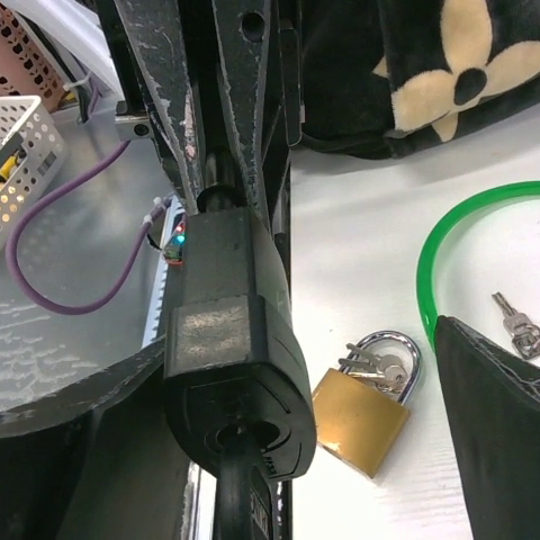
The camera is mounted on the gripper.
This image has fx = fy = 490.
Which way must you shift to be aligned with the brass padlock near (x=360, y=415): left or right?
right
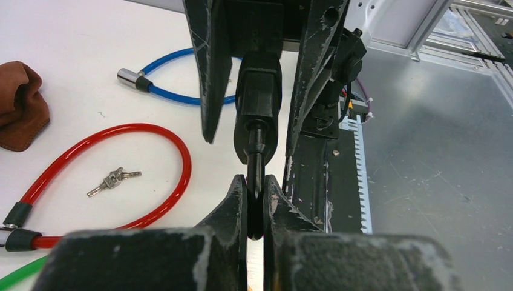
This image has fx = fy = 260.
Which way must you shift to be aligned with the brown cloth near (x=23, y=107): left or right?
left
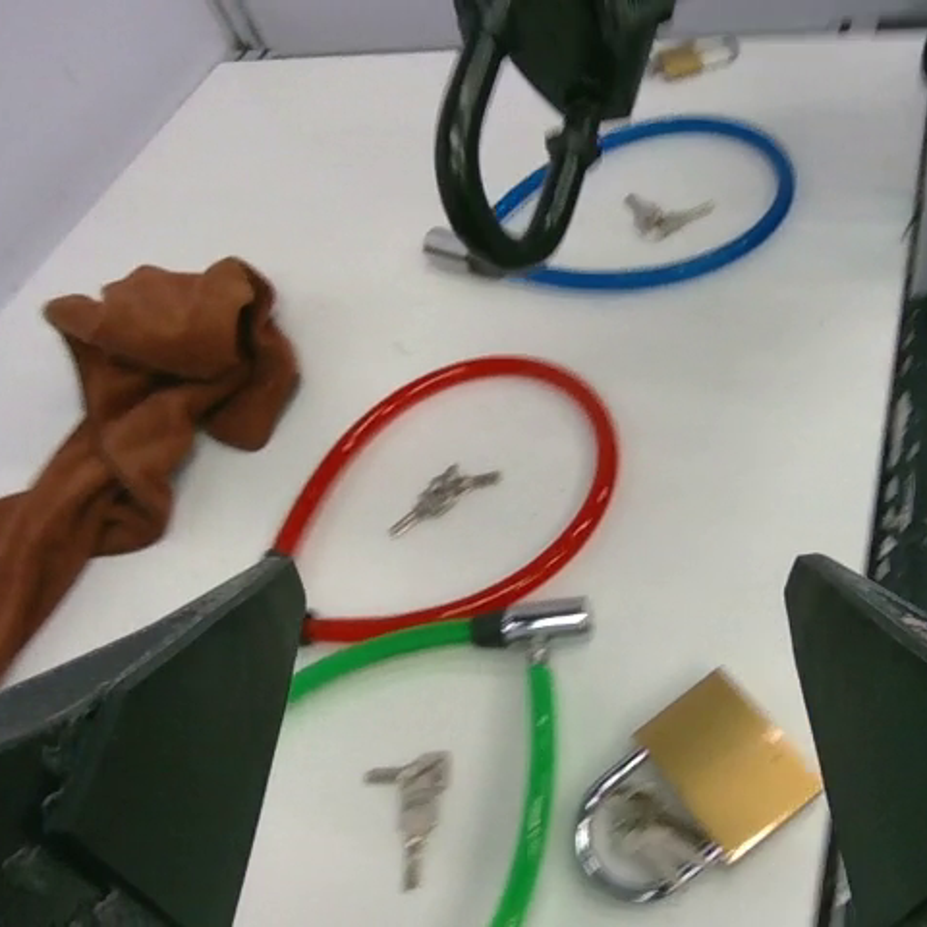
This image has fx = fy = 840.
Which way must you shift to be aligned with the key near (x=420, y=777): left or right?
left
